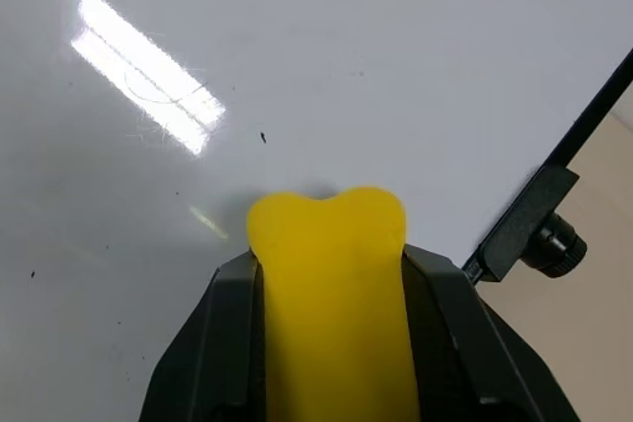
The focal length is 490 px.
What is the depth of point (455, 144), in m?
0.122
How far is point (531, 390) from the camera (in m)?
0.063
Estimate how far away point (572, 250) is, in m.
0.123
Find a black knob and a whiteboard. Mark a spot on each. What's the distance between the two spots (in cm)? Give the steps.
Black knob: at (556, 250), depth ~ 12.2 cm
Whiteboard: at (104, 85), depth ~ 12.1 cm
Difference across the image ~ 11.9 cm
Depth difference = 12.2 - 12.1 = 0.1 cm
Distance = sqrt(difference across the image**2 + depth difference**2) = sqrt(11.9**2 + 0.1**2) = 11.9 cm
